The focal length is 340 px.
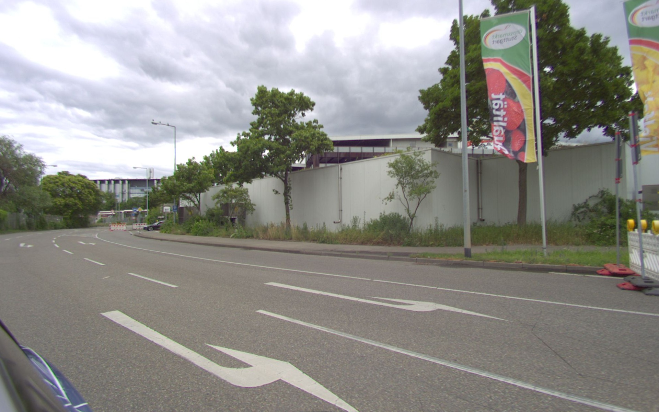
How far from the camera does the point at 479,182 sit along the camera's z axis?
19639mm

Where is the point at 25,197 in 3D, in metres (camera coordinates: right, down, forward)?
(-46.08, -1.13, 52.77)

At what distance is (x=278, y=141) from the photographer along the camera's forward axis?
82.8 feet

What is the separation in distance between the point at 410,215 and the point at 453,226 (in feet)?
6.65

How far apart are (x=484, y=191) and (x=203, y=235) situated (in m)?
21.2

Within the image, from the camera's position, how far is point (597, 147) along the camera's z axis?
620 inches

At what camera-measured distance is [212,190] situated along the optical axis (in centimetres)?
3528

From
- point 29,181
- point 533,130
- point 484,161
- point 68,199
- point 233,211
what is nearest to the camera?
point 533,130

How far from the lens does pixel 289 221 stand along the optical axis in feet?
70.6

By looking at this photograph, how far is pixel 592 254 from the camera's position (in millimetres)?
10118

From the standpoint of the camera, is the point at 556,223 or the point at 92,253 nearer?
the point at 556,223

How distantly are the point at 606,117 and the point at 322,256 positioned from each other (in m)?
12.2

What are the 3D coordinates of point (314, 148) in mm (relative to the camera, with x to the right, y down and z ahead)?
(-579, -3097, 19283)

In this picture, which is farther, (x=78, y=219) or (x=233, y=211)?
(x=78, y=219)

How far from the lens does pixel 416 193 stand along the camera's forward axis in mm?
14882

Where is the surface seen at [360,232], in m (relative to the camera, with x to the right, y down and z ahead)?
(1.79, 1.32, 16.73)

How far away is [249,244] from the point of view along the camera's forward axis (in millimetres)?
18696

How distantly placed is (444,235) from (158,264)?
1160 cm

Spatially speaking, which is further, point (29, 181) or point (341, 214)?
point (29, 181)

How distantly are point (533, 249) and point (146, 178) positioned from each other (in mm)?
67340

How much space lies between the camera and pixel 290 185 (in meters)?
22.6

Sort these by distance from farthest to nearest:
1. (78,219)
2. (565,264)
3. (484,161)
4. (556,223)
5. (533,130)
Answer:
1. (78,219)
2. (484,161)
3. (556,223)
4. (533,130)
5. (565,264)

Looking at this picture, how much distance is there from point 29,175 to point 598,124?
73.1 metres
